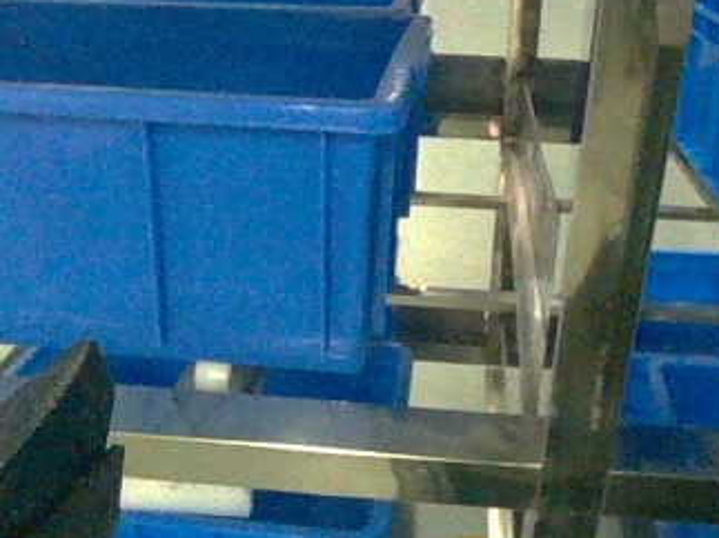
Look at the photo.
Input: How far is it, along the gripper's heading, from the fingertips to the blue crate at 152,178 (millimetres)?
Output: ~357 millimetres.
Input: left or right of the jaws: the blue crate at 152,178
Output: Left.
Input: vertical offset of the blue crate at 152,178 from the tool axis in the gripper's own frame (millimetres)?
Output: Down 188 millimetres.
